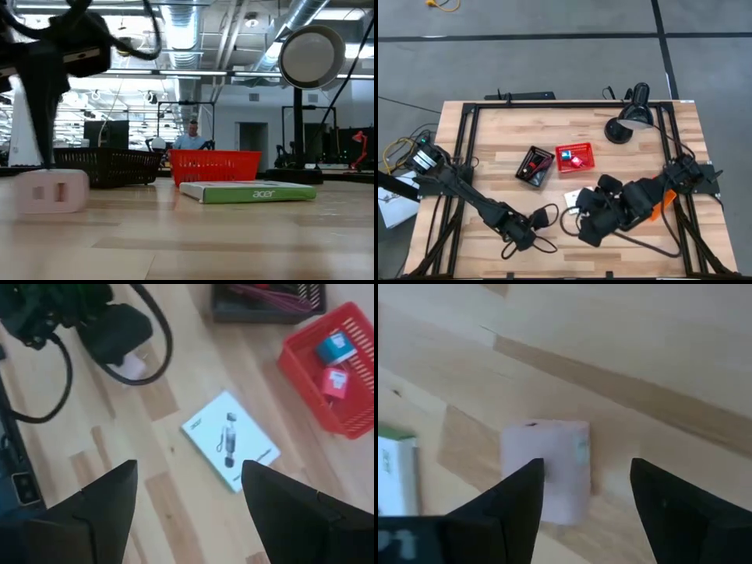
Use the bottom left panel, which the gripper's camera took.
In the direction the gripper is pointing, how far off is the white card at column 230, row 440? Round it. Answer in a sentence.
In the gripper's forward direction, the gap from the tips to the white card at column 230, row 440 measures 9 inches.
Which way is the white card at column 230, row 440 from the gripper, left or right? Answer in a sentence.
The side of the gripper that the white card at column 230, row 440 is on is the right.
Work out where to send the fingers, relative to themselves, to reach the blue cube at column 335, row 344. Round it. Answer in a sentence.
The end effector reaches the blue cube at column 335, row 344 with its fingertips after moving 9 inches right, 2 inches up and 11 inches forward.
